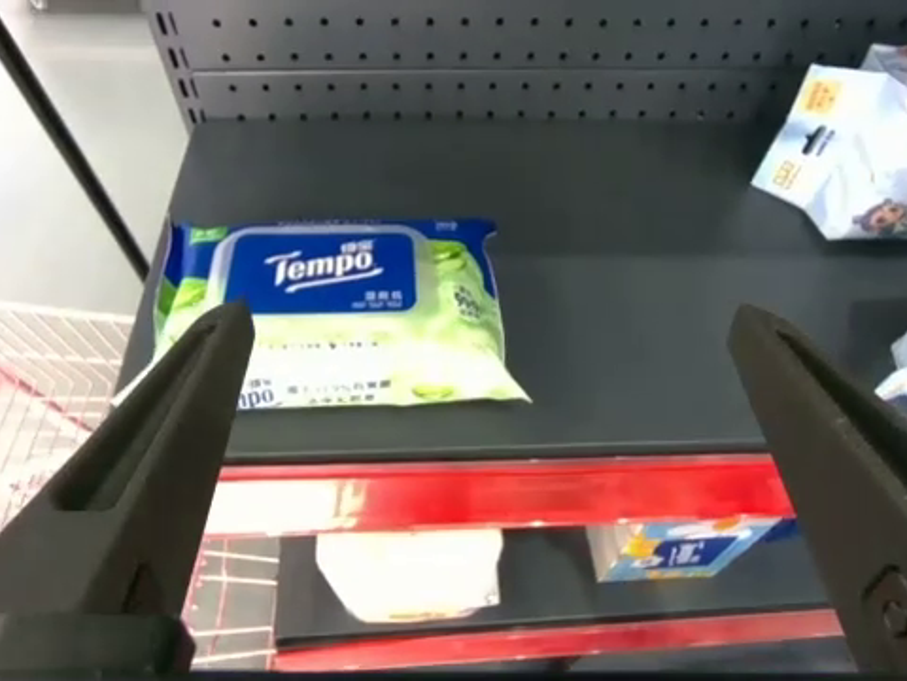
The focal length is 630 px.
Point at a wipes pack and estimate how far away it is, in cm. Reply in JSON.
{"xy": [367, 294], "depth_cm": 31.1}
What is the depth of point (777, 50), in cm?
45.1
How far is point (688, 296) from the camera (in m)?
0.391
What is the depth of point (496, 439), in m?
0.325
